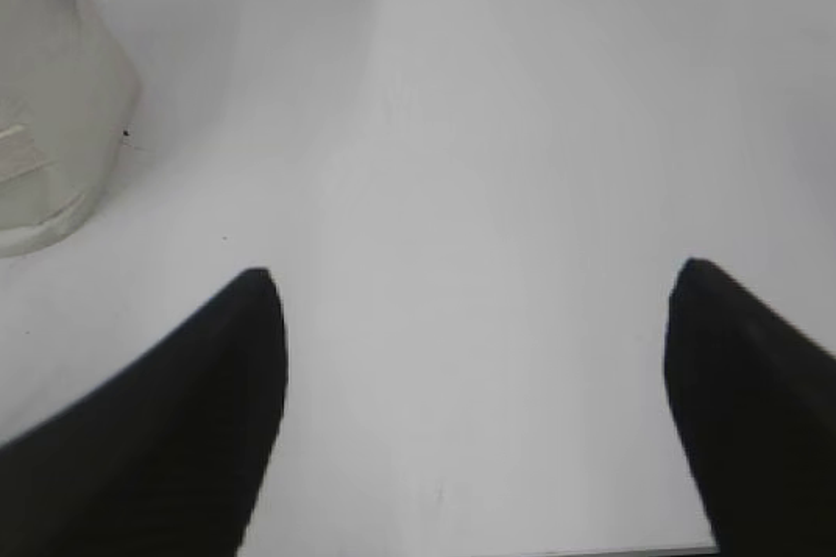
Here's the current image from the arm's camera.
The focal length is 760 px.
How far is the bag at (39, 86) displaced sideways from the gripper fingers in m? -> left 0.181 meters
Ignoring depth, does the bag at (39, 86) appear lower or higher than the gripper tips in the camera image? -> higher
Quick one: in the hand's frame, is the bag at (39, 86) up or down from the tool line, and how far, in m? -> down 0.030 meters
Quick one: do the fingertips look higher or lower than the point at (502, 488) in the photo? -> higher
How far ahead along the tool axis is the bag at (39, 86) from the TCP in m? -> 0.214 meters
